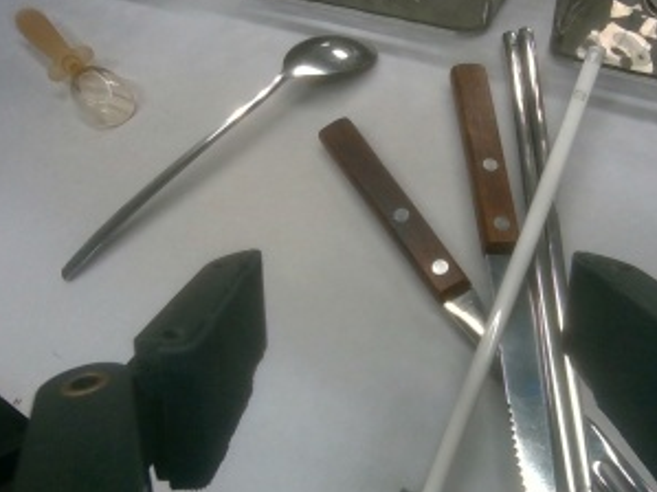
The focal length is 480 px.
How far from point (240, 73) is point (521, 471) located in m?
0.226

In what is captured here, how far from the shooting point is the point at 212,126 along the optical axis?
0.244 m

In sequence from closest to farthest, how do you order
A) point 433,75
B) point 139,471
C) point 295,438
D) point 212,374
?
1. point 139,471
2. point 212,374
3. point 295,438
4. point 433,75

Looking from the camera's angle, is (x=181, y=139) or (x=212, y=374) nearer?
(x=212, y=374)

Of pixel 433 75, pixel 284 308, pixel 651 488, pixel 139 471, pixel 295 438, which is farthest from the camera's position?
pixel 433 75

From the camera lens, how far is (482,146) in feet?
0.612

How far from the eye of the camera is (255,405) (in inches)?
6.51

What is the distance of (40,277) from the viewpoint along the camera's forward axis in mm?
217

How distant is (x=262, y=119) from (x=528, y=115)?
0.407 feet

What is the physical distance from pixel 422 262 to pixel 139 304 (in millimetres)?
114

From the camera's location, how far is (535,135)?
0.190 meters

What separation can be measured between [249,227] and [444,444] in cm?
11.5

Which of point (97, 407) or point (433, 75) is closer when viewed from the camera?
point (97, 407)

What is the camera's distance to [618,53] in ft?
0.638

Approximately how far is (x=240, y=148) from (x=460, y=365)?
14.2 cm

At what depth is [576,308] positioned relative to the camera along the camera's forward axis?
0.091 meters

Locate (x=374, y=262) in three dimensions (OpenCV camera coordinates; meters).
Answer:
(0.018, 0.006, 0.183)

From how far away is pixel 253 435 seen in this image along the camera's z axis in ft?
0.526

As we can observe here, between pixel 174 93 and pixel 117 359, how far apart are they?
0.146m

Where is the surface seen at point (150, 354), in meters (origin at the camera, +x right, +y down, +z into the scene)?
(-0.024, 0.015, 0.067)

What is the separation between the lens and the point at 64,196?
0.241 m

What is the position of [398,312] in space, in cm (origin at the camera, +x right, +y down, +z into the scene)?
(2.5, 2.4, 17.0)
